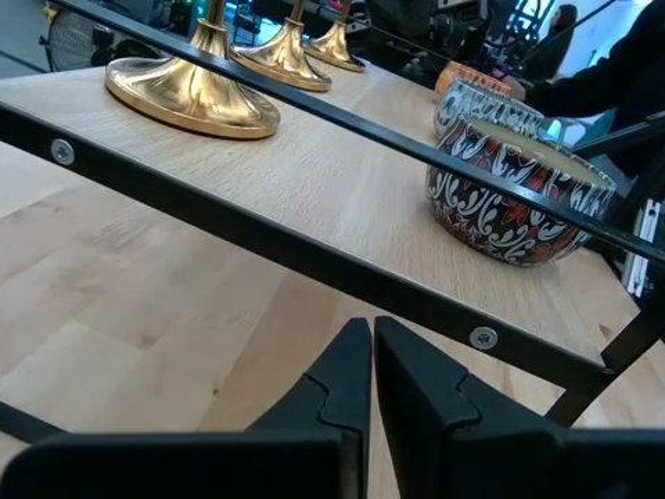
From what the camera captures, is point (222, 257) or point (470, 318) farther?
point (222, 257)

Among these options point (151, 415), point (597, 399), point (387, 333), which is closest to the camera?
point (387, 333)

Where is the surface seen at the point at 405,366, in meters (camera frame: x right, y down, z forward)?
(0.013, 0.020, 0.078)

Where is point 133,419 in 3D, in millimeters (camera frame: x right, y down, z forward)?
(-99, 84, 219)

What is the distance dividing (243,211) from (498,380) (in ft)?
0.956

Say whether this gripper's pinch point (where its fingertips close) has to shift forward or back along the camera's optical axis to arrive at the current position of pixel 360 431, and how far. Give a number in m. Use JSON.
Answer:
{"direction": "back", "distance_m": 0.051}

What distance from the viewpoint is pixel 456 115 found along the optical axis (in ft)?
0.851

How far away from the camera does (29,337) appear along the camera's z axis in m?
0.235

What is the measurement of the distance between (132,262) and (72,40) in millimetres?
2595

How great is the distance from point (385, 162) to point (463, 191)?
58 mm

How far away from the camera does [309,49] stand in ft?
1.236

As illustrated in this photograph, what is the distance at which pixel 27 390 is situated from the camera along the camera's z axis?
0.696ft

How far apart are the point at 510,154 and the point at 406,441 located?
9.5 cm

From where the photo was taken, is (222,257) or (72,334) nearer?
(72,334)

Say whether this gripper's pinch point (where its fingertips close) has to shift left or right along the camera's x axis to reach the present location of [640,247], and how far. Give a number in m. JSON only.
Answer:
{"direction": "right", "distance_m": 0.065}

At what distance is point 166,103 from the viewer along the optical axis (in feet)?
0.497

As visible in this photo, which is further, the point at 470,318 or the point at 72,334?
the point at 72,334

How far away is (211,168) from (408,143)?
0.062m

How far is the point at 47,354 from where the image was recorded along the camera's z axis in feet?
0.759

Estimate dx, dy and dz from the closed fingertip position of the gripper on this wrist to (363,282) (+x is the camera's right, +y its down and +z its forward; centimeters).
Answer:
(0.0, -1.1, 1.8)

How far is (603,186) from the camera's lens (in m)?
0.146

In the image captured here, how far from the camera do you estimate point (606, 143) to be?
2.218 feet

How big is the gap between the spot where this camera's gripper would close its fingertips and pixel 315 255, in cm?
2.9

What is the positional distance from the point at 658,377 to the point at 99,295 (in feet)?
1.647

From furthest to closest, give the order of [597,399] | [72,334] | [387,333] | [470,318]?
[597,399] > [72,334] > [470,318] > [387,333]

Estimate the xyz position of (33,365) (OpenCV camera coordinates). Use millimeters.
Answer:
(-152, 59, 224)

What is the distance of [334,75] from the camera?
0.339m
